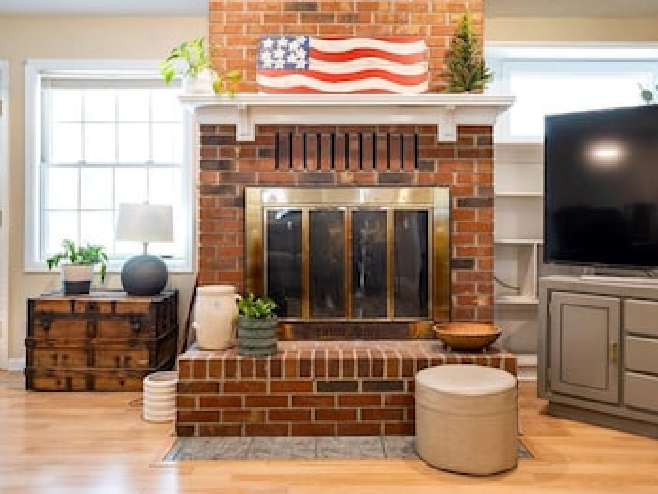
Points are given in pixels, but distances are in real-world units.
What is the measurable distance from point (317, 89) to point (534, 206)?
1.71 m

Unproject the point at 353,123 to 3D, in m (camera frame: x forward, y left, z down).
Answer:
(3.05, -0.14, -0.68)

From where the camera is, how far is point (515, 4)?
3568 mm

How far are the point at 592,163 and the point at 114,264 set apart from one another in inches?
124

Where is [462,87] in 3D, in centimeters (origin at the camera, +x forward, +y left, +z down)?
(299, -74, -88)

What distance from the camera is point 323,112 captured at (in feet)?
9.90

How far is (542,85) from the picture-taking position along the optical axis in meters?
3.77

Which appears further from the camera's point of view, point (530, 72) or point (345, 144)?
point (530, 72)

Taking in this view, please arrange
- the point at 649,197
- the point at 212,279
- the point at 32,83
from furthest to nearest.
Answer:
the point at 32,83 → the point at 212,279 → the point at 649,197

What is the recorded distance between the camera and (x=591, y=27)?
372cm

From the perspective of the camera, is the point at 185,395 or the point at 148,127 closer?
the point at 185,395

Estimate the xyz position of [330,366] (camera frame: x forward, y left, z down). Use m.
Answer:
(2.77, -0.02, 0.58)

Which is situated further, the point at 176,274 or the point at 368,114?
the point at 176,274

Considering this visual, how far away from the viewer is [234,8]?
3.20m

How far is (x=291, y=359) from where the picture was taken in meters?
2.78

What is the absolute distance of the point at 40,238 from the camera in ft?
13.2

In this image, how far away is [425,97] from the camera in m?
2.91

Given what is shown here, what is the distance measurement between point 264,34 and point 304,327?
168 centimetres

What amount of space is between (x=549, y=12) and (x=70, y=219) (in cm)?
361

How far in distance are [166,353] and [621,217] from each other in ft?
9.29

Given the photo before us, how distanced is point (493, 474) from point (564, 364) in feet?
2.86

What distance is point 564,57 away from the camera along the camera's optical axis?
3.66 metres

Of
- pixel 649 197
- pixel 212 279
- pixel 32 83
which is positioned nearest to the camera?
pixel 649 197
